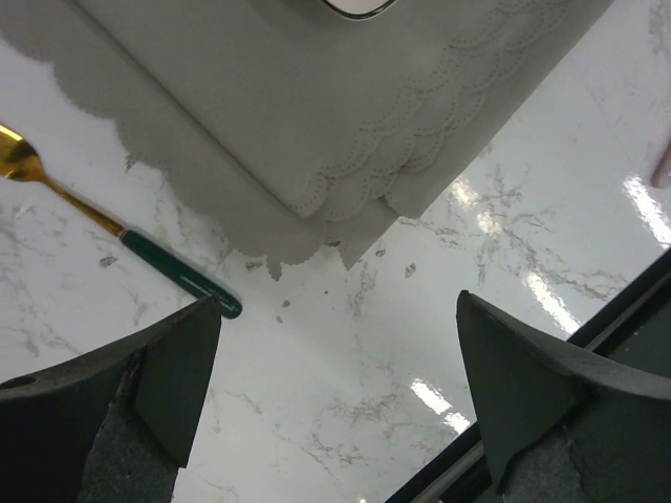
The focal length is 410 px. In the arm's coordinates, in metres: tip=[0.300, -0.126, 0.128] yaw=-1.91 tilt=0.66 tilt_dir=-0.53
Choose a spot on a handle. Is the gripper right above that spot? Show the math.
Handle: at (201, 287)
Where the gripper would land: (315, 247)
Gap right in the picture ≈ -0.069 m
Gap up in the picture ≈ -0.026 m
Picture right, in the arm's axes = (cos(yaw), sin(yaw)) = (cos(-1.91), sin(-1.91)) = (-0.333, -0.943)
Picture up, in the arm's axes = (-sin(yaw), cos(yaw)) = (0.943, -0.333)
Move = gap right × picture right + gap up × picture up = -0.069 × (-0.333, -0.943) + (-0.026) × (0.943, -0.333) = (-0.002, 0.074) m
Target = tip + move = (0.300, -0.126) + (-0.002, 0.074) = (0.298, -0.052) m
Distance to move = √((-0.002)² + 0.074²) = 0.074 m
Lined up (within 0.02 m)? 0.074 ≥ 0.02, so no
